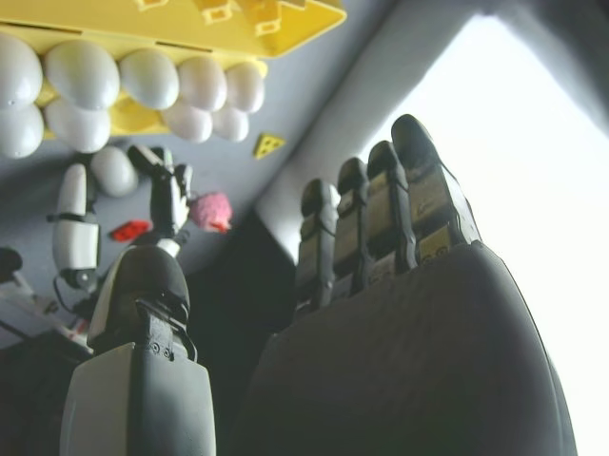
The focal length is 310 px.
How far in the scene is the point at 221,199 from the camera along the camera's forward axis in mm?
493

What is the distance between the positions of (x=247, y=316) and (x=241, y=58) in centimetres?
61.7

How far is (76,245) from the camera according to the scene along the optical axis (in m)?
0.276

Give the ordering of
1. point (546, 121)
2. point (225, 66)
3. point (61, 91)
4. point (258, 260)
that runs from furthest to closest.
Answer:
point (258, 260) > point (546, 121) > point (225, 66) > point (61, 91)

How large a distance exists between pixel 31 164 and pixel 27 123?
10.4 cm

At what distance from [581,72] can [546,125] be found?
0.055 meters

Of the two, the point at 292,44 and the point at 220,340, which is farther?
the point at 220,340

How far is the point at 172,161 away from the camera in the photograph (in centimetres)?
36.5

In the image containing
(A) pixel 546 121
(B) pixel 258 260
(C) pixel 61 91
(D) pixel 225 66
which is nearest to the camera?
(C) pixel 61 91

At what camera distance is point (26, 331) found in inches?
19.06

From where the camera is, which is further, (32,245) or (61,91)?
(32,245)

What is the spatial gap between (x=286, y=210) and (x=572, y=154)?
17.00 inches

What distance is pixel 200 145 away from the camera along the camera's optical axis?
1.219ft

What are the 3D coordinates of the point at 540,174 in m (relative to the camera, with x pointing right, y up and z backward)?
(0.250, 0.072, -0.352)

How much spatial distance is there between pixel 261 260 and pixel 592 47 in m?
0.631

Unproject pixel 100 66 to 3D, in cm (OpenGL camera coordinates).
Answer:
(-13.5, 10.4, -18.4)

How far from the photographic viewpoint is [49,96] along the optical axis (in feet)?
0.634

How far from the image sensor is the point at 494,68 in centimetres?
33.4

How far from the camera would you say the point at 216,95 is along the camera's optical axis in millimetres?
246

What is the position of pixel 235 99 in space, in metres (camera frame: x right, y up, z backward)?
(-0.077, 0.123, -0.274)

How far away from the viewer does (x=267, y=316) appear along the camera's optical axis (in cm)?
75.7

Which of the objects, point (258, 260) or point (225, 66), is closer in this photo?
point (225, 66)

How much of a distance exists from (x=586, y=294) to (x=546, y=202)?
13.1 centimetres
